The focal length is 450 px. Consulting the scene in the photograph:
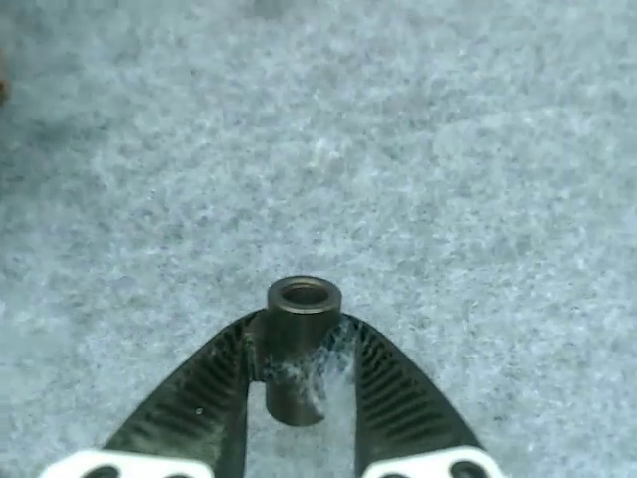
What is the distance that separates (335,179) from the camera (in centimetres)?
13.2

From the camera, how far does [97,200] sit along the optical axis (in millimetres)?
134

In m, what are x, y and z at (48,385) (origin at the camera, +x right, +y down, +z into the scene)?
(-0.089, 0.046, 0.142)

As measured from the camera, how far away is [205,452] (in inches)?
3.09

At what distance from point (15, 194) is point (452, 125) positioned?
0.427 ft

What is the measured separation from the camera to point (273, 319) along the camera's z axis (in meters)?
0.108

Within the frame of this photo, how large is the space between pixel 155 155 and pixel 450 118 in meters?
0.086

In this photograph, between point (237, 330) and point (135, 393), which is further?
point (135, 393)

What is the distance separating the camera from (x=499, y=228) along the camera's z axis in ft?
0.437

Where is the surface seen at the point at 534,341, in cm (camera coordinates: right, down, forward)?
(6.3, 3.1, 13.8)

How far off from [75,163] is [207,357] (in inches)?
2.92

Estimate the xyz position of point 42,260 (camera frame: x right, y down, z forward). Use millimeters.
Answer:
(-87, 6, 136)

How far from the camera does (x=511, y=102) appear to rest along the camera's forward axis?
0.128 meters

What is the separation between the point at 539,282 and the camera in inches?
5.33

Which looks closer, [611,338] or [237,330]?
[237,330]

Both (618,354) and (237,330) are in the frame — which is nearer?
(237,330)

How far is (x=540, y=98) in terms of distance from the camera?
0.420ft

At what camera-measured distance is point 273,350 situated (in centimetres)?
11.0

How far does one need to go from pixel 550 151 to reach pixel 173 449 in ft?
0.398

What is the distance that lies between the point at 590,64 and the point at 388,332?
0.316 ft

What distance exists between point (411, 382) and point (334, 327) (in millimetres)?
23
